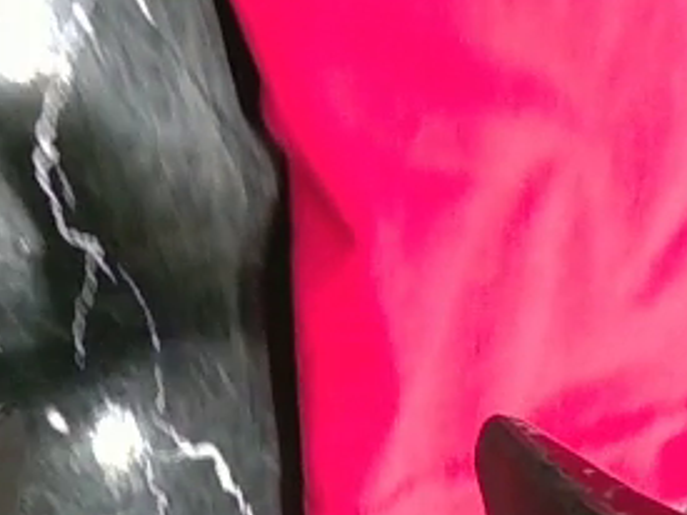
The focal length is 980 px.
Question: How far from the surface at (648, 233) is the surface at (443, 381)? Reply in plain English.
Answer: The 3D distance between the surface at (443, 381) and the surface at (648, 233) comes to 58 mm.

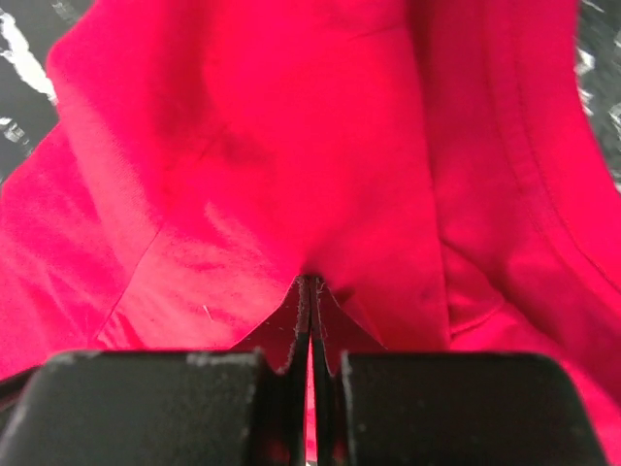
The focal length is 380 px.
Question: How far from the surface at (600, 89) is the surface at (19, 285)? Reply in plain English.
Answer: The 3D distance between the surface at (19, 285) and the surface at (600, 89) comes to 283 mm.

